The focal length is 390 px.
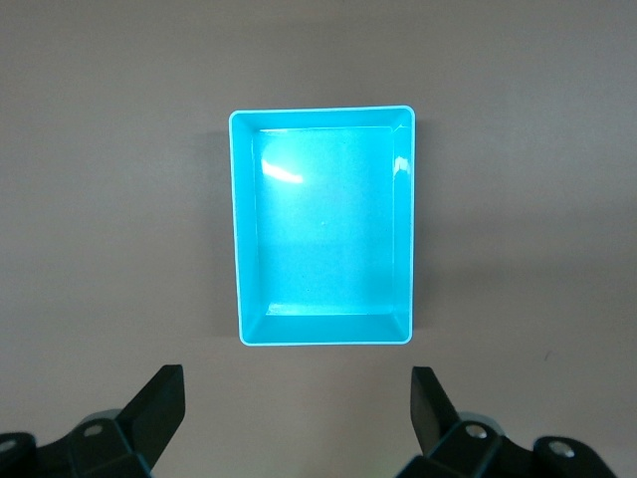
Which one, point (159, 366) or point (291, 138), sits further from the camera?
point (159, 366)

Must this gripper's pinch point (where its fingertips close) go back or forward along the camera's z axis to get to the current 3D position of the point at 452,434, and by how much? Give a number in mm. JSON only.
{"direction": "back", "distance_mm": 59}

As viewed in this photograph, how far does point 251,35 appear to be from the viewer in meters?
0.577

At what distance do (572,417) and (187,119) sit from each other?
2.662 ft

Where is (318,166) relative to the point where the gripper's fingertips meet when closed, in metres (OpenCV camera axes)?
(0.005, -0.182, 0.440)

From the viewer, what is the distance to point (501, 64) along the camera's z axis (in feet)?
1.891

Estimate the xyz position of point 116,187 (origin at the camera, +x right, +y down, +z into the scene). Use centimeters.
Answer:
(-32.7, -8.9, 61.3)

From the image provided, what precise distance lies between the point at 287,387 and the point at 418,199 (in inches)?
15.13

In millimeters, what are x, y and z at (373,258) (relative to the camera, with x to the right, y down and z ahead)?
(84, 24, 623)

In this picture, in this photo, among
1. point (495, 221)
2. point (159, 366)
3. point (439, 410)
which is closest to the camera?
point (439, 410)

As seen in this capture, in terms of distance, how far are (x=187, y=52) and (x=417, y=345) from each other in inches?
23.22

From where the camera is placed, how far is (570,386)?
0.651 meters

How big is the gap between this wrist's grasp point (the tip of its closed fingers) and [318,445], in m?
0.589

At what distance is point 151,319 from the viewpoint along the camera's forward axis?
0.645 m

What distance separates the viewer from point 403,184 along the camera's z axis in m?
0.549

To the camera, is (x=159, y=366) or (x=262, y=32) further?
(x=159, y=366)

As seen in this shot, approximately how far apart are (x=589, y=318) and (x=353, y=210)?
0.430 m

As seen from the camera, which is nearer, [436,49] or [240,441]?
[436,49]

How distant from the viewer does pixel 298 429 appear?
671mm

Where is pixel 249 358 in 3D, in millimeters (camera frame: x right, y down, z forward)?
(-123, 194, 653)

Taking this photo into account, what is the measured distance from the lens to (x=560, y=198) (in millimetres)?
605

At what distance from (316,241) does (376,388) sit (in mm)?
274

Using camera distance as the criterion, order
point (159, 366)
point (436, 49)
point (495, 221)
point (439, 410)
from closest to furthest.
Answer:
1. point (439, 410)
2. point (436, 49)
3. point (495, 221)
4. point (159, 366)

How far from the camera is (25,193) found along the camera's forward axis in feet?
2.022

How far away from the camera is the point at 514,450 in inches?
4.12

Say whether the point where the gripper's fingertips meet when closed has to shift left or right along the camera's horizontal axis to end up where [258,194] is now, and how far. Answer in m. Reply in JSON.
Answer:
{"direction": "left", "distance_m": 0.090}

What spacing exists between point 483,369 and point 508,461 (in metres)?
0.614
